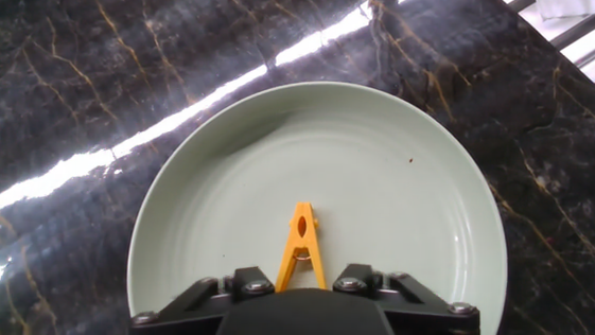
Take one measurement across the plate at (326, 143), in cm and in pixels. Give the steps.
Physical size ≈ 19.1 cm
Edges: (148, 193), (497, 212)
Size in pixels = √((497 − 148)² + (212 − 193)²) = 350 px
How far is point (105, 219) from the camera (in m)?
0.306
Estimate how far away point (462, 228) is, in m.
0.262
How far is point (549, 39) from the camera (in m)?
0.319
